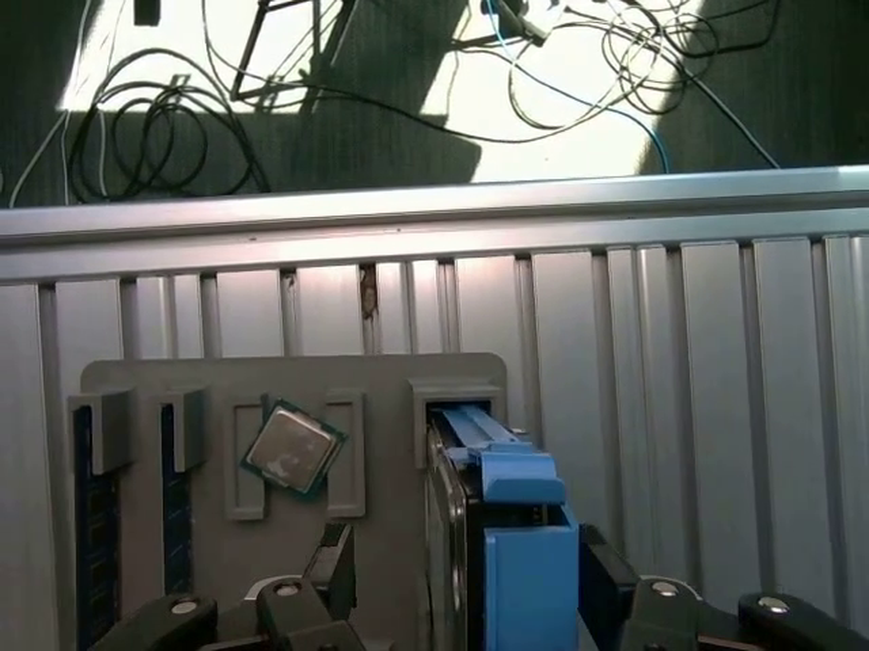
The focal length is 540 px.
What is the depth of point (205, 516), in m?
0.259
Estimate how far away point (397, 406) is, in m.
0.262
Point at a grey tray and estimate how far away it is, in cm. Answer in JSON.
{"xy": [202, 387], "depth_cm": 25.8}
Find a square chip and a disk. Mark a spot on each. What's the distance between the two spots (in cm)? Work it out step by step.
Square chip: pixel (289, 445), depth ≈ 25.0 cm
Disk: pixel (515, 497), depth ≈ 11.7 cm
Difference in the image plane ≈ 8.7 cm
Depth difference = 25.0 - 11.7 = 13.3 cm
Straight-line distance = √(difference in the image plane² + depth difference²) = √(8.7² + 13.3²) = 15.9 cm
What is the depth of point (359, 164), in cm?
112.2
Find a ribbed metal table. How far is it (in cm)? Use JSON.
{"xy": [705, 353], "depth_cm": 28.2}
